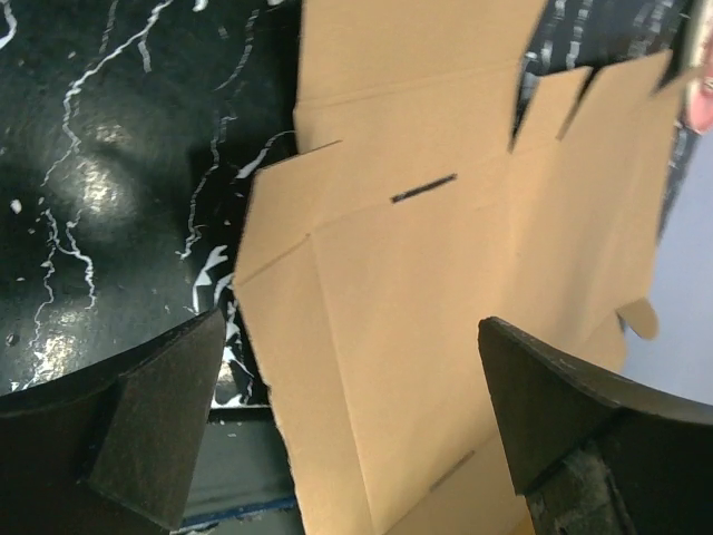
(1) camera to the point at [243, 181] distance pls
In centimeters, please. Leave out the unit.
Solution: 20.2
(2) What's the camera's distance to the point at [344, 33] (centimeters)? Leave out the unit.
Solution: 20.1
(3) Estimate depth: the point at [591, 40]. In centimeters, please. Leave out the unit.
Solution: 36.7
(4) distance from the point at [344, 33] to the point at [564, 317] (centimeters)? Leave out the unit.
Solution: 38.0
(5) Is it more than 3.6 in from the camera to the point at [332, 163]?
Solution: yes
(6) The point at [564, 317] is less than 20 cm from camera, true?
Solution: no
